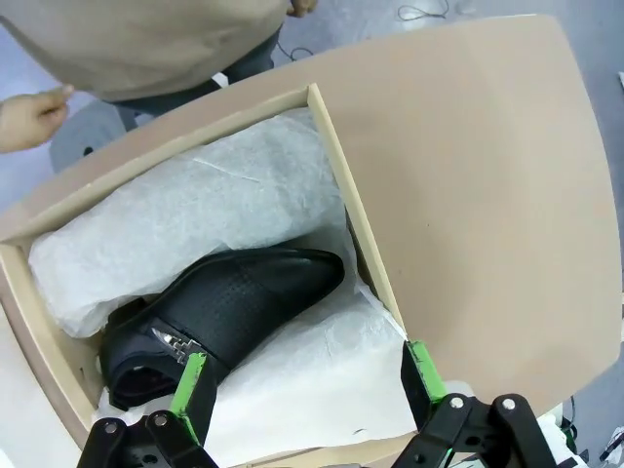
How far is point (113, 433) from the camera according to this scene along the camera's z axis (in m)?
0.080

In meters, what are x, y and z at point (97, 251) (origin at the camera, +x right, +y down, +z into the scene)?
(-0.194, 0.007, 0.280)

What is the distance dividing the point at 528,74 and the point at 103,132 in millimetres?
1117

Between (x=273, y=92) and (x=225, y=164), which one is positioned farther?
(x=273, y=92)

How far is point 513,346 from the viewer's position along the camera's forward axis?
0.420 m

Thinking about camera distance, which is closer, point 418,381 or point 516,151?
point 418,381

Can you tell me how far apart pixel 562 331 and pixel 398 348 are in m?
0.338

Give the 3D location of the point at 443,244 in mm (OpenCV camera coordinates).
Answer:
(152, 2, 392)

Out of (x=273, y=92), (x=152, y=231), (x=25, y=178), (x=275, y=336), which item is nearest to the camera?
(x=152, y=231)

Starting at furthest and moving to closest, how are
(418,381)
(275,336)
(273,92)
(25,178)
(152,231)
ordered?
(25,178) → (273,92) → (275,336) → (152,231) → (418,381)

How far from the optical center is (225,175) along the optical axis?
0.934ft

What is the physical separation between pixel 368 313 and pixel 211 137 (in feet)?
0.642

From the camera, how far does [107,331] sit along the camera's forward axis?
32.2 centimetres

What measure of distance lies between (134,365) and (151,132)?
0.805ft

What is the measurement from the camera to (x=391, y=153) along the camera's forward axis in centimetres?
37.4

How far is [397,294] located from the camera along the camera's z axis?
39.7cm

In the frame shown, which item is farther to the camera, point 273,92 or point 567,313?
point 567,313

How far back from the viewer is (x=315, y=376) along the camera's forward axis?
28.1cm

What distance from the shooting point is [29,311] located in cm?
26.1

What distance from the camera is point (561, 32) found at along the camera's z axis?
36.0cm

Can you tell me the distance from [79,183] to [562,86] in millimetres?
644

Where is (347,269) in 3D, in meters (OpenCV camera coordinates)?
(0.034, 0.025, 0.336)

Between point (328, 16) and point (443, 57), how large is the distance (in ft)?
3.389
